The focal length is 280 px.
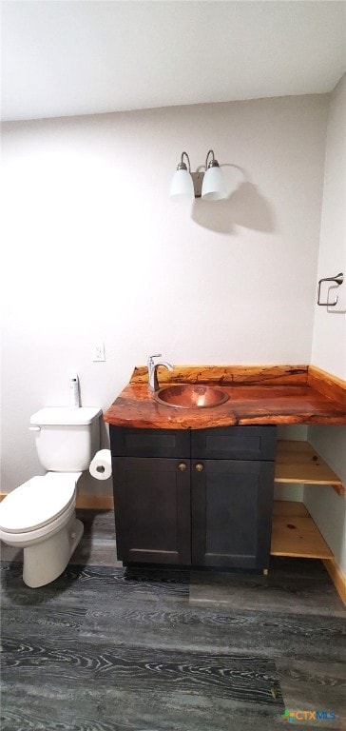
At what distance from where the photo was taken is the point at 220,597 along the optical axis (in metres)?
1.30

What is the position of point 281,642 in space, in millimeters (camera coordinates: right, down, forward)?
(434, 1102, 1115)

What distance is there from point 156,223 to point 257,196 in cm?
56

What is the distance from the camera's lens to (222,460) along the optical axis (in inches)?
48.8

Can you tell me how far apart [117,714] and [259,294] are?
1.81 meters

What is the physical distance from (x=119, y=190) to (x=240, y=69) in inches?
29.8

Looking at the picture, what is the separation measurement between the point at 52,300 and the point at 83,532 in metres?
1.42

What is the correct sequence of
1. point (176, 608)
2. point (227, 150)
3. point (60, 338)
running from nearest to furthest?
point (176, 608) → point (227, 150) → point (60, 338)

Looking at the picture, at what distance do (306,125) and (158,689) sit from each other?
8.18 feet

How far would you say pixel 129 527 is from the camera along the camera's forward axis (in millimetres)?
1329

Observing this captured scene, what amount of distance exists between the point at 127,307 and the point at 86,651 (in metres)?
1.56

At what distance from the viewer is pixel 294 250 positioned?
152cm

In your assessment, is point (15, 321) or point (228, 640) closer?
point (228, 640)

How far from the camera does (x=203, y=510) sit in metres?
1.29

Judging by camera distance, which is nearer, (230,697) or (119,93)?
(230,697)

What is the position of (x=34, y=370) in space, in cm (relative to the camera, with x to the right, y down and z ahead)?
(-88, 3, 179)

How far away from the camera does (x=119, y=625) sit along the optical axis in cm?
118

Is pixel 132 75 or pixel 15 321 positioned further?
pixel 15 321

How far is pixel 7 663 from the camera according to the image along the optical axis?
1062mm

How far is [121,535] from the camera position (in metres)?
1.34

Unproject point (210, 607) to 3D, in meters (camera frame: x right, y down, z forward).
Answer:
(0.17, 1.08, 1.25)

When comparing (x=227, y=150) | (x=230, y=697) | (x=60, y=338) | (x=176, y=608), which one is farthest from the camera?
(x=60, y=338)

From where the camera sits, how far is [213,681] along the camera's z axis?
997 mm
